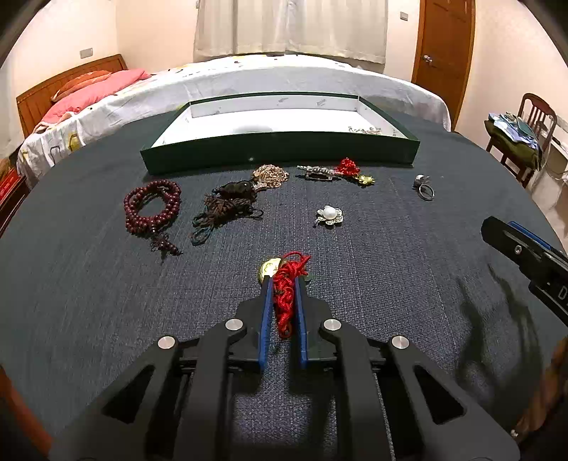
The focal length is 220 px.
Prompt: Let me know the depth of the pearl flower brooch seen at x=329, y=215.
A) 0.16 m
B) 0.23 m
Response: A

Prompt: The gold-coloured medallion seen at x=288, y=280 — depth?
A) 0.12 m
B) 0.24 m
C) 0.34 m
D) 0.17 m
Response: A

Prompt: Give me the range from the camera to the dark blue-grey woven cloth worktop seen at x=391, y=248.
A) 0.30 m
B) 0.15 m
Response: B

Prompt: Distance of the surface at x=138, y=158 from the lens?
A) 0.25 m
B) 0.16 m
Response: A

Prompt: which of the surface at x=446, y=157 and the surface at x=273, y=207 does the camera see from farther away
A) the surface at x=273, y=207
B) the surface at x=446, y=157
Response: B

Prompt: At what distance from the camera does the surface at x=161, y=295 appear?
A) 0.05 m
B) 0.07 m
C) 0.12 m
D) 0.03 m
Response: C

